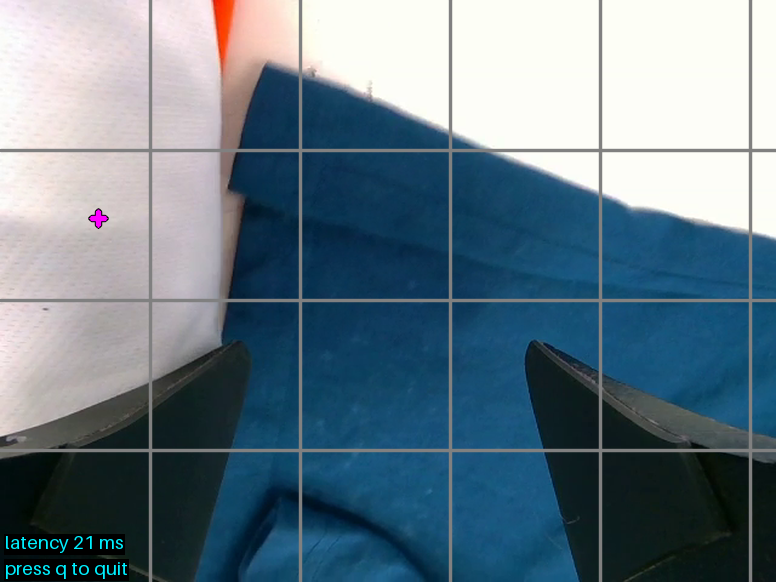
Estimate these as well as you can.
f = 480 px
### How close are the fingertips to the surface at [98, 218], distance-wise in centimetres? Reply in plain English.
The fingertips are 8.6 centimeters from the surface at [98, 218].

